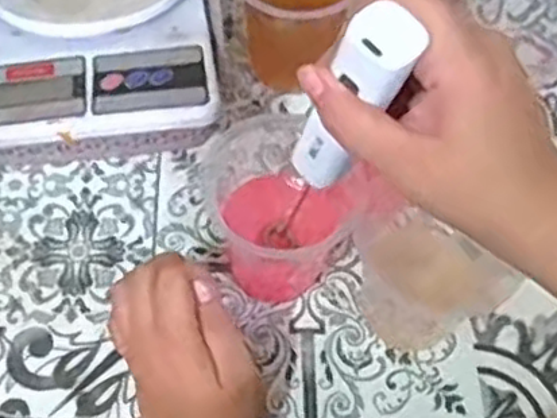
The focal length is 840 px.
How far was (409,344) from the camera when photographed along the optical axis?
527 mm

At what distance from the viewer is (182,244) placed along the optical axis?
21.73 inches

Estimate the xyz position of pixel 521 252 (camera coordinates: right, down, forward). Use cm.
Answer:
(9.7, 1.7, 34.7)

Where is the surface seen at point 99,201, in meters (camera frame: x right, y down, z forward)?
(-0.123, -0.005, 0.567)

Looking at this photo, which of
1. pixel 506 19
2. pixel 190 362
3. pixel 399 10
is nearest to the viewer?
pixel 399 10

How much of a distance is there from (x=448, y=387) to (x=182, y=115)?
0.226m

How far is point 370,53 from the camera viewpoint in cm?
31.1

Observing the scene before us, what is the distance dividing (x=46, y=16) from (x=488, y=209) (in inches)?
12.79

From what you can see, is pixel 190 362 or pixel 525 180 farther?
pixel 190 362

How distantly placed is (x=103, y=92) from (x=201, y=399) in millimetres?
185

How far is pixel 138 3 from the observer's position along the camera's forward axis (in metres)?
0.534

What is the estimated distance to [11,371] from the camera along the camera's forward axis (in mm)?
510

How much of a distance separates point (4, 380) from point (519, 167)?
1.099 ft

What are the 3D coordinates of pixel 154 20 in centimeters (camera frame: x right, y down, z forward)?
(-8.0, -12.2, 53.0)

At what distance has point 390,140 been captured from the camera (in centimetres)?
33.2

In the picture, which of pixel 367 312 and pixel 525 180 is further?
pixel 367 312

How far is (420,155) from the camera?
33.1cm

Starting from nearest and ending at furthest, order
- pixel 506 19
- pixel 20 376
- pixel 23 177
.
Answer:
pixel 20 376
pixel 23 177
pixel 506 19

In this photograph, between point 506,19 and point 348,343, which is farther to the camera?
point 506,19

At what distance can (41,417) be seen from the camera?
497mm

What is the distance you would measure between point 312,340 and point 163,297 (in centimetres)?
11.6

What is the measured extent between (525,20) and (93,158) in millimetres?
345

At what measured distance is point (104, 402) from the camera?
503 millimetres
